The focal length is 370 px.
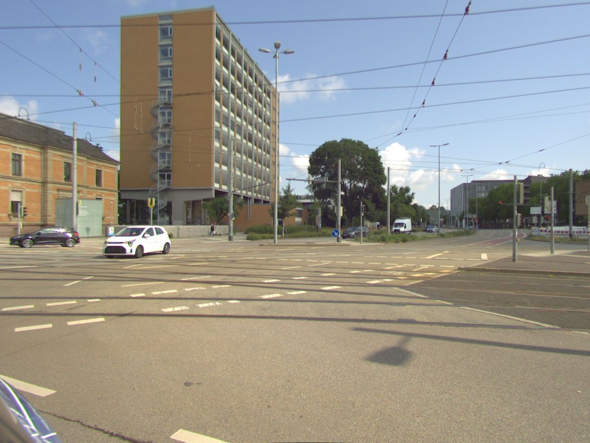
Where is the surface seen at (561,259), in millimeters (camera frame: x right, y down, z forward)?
(11849, 1636, 15861)

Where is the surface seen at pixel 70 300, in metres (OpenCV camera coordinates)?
(-4.61, 1.58, 7.81)

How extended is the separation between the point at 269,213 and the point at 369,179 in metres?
23.0

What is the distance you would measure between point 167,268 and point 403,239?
81.1ft

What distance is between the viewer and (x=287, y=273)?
1196 cm

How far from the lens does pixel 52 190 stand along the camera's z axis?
45.4 meters

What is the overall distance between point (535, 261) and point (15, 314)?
16776 mm

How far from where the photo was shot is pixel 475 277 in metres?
10.7

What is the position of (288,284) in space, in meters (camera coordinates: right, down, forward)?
(-0.15, 1.60, 9.74)

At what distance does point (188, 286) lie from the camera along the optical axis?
9.59 m

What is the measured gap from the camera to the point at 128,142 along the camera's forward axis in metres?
67.0

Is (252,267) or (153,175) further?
(153,175)

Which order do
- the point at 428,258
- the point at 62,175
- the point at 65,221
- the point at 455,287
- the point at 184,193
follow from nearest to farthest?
the point at 455,287 < the point at 428,258 < the point at 65,221 < the point at 62,175 < the point at 184,193

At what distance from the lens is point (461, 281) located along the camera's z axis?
1001 centimetres

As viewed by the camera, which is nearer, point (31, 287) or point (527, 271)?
point (31, 287)

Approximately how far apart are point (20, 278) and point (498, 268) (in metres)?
14.6

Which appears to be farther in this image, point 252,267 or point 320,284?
point 252,267

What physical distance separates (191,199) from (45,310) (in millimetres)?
59248

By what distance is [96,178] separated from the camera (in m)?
53.4

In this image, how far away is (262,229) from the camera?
193 ft

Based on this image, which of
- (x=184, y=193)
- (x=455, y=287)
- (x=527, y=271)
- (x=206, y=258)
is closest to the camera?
(x=455, y=287)

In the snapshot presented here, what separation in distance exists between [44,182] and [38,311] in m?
46.1

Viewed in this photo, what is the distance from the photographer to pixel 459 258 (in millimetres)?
16486
